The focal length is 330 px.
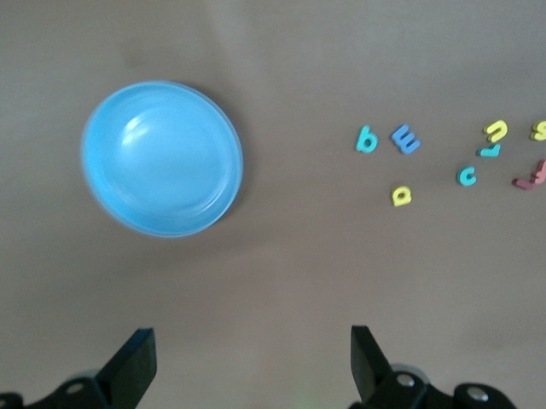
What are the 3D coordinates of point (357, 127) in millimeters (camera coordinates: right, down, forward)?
(108, -106, 433)

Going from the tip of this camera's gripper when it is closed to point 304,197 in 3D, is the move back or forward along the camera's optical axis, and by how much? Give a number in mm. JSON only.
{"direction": "forward", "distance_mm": 298}

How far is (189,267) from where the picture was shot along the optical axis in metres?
0.49

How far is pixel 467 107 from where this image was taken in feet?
1.41

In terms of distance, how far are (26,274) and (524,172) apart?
0.73m

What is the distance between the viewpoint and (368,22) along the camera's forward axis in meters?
0.39

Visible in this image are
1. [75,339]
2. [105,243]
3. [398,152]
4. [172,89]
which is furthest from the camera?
[75,339]

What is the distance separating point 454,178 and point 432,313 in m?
0.23

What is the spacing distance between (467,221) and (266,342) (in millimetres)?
364

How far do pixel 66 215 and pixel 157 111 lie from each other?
0.20 metres

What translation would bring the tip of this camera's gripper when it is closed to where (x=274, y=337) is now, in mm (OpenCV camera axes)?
(8, 150, 376)

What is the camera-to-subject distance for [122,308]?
51.2 centimetres

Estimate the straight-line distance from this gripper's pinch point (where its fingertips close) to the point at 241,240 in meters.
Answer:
0.32

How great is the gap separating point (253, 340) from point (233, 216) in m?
0.22

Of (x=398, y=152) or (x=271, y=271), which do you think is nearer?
(x=398, y=152)

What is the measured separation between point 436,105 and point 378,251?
21.8 cm

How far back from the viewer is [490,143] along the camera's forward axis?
44.6 cm

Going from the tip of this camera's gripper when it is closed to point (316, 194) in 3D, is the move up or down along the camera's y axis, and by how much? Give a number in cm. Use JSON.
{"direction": "up", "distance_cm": 8.1}

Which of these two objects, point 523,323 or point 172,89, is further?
point 523,323

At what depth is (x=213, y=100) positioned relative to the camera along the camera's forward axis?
41.6cm

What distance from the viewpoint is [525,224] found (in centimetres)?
48.7

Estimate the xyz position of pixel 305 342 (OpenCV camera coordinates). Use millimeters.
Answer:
(50, 222, 545)

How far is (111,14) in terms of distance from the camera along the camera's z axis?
0.38 meters

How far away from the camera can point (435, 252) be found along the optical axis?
0.50m

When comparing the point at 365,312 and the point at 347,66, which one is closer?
the point at 347,66

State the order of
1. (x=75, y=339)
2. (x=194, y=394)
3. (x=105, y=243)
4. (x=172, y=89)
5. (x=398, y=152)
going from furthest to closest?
(x=194, y=394) → (x=75, y=339) → (x=105, y=243) → (x=398, y=152) → (x=172, y=89)

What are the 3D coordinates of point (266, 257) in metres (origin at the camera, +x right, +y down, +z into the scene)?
(-0.013, 0.073, 0.491)
